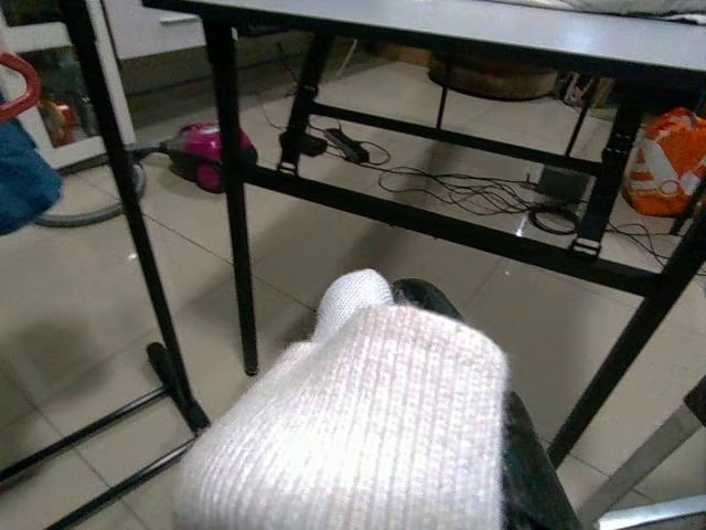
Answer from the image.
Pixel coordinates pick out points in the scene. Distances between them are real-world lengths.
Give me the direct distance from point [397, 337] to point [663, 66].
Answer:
That's roughly 15.4 inches.
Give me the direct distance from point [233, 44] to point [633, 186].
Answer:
That's roughly 53.9 inches.
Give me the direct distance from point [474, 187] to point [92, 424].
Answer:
That's roughly 49.7 inches.
